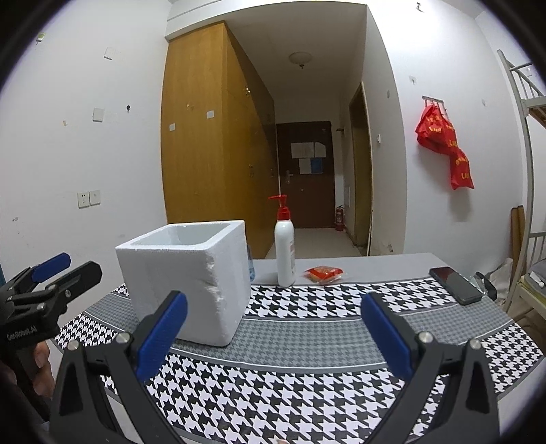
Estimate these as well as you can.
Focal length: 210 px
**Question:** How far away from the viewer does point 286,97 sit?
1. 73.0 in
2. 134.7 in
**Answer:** 2

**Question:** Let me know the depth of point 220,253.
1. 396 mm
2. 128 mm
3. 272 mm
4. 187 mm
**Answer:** 3

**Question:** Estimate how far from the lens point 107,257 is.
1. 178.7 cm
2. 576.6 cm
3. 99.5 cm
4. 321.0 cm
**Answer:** 3

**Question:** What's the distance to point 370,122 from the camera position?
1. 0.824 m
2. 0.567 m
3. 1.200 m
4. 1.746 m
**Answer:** 4

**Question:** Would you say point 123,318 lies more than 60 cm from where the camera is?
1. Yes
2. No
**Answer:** 2

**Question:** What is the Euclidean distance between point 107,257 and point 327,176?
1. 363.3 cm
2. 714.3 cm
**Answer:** 1

